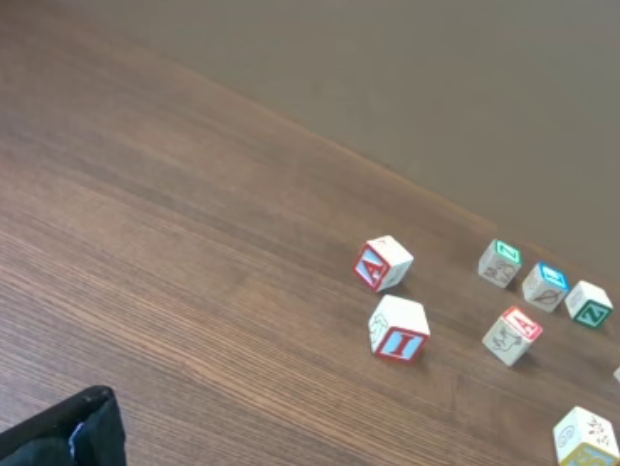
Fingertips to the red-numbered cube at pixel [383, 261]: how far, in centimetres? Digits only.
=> 31.8
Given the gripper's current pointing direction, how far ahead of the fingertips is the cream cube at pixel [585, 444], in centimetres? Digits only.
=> 17.7
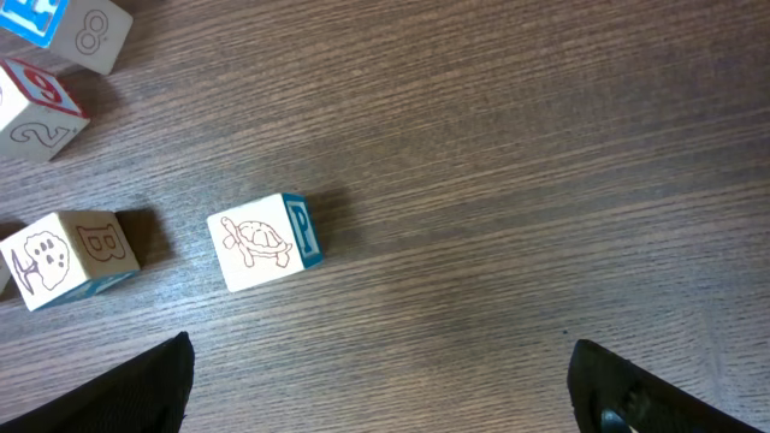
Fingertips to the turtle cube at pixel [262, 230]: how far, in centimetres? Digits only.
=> 7.0
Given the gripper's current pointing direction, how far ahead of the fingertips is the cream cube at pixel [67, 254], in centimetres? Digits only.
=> 5.7
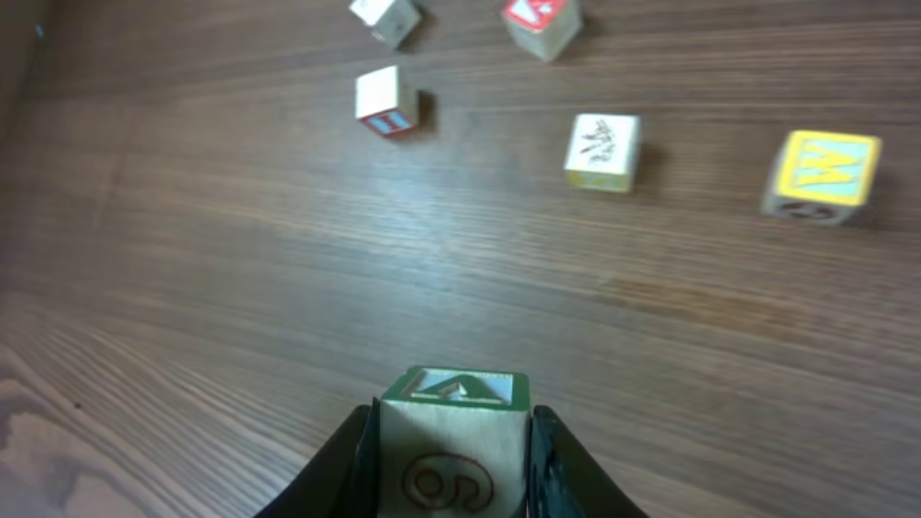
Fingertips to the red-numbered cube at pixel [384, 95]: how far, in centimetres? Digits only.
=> 24.9
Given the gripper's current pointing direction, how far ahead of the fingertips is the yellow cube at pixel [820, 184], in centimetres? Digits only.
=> 11.6
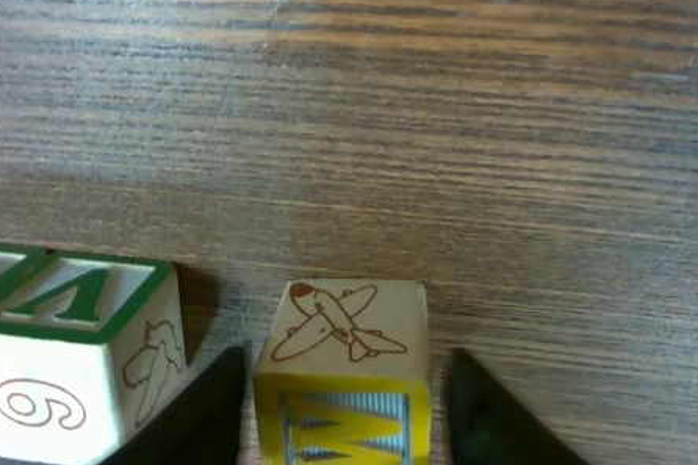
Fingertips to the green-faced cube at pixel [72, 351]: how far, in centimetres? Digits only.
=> 4.8
